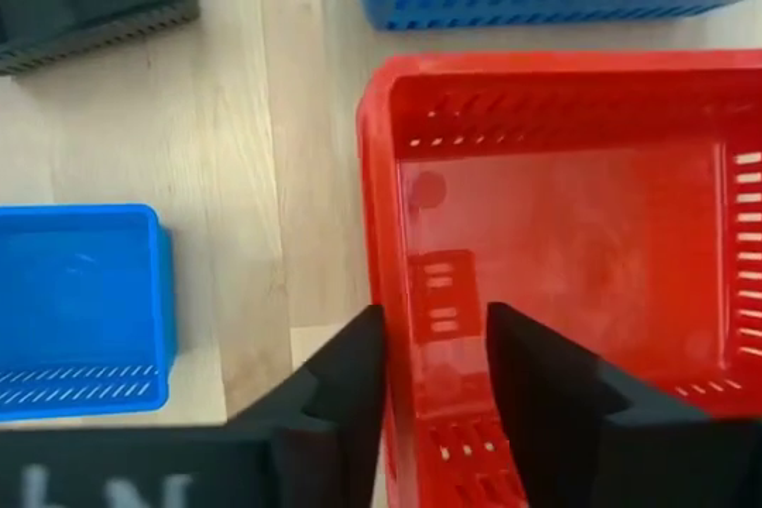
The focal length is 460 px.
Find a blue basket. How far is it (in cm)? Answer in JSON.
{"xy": [62, 333], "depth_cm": 29.5}
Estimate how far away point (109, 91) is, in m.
0.286
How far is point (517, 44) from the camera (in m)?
0.296
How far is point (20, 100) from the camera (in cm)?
28.1
